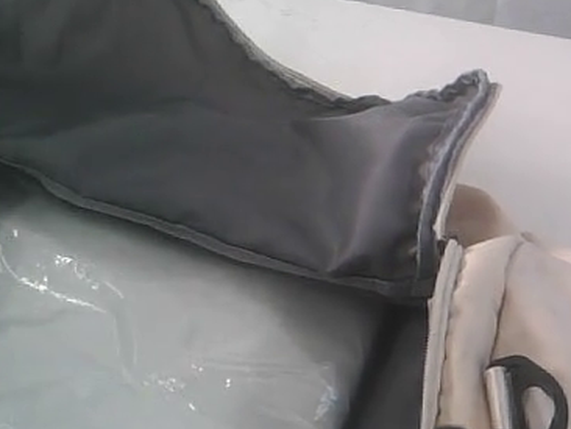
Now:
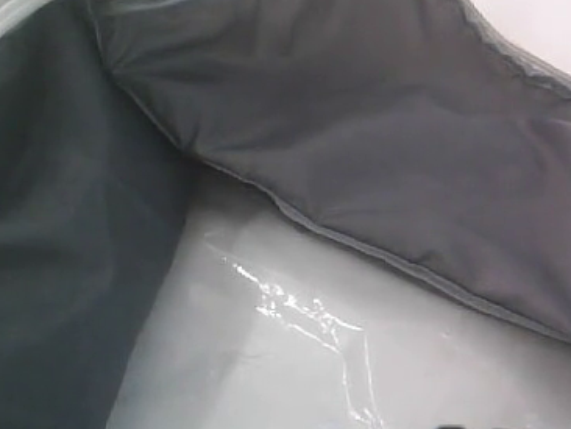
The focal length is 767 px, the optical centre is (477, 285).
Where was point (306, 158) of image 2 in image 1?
[70, 142]
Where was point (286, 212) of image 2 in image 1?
[51, 190]
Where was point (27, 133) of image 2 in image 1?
out of view
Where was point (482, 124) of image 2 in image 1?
[245, 121]
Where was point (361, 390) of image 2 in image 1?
[130, 337]
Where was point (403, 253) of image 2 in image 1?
[164, 215]
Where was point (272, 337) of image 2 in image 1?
[42, 300]
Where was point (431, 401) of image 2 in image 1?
[197, 341]
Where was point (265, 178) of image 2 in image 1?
[30, 160]
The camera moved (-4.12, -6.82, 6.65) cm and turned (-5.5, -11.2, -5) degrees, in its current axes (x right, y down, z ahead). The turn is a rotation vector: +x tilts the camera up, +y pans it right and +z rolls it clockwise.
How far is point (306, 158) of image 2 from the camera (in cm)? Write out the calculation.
Same point in image 1: (70, 142)
Lens distortion: small
With the camera's turn undone = (70, 142) rotated by (5.5, 11.2, 5) degrees = (255, 51)
Disparity in y = 51 - 158 = -107 px
Pixels from centre = 51 - 285 = -234 px
Depth = (focal length * move down - pixels from centre * move ahead) / disparity = (767 * (-6.82) - (-234) * 6.65) / (-107) = (-5230.94 - (-1556.1)) / (-107) = -3674.84 / (-107) = 34.3 cm
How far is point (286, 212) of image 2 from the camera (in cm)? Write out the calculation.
Same point in image 1: (51, 190)
Lens distortion: small
With the camera's turn undone = (51, 190) rotated by (5.5, 11.2, 5) degrees = (236, 97)
Disparity in y = 97 - 212 = -115 px
Pixels from centre = 97 - 285 = -188 px
Depth = (focal length * move down - pixels from centre * move ahead) / disparity = (767 * (-6.82) - (-188) * 6.65) / (-115) = (-5230.94 - (-1250.2)) / (-115) = -3980.74 / (-115) = 34.6 cm
